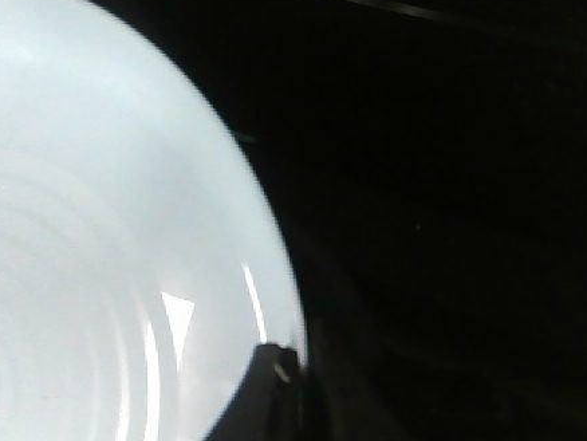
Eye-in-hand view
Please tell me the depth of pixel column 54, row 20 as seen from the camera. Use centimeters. Roughly 13.7cm from the viewpoint.
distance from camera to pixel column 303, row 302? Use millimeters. That's 191mm.
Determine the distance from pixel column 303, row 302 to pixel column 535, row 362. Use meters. I'd say 0.064m.
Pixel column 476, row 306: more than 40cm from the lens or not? no
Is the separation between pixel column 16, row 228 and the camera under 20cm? yes
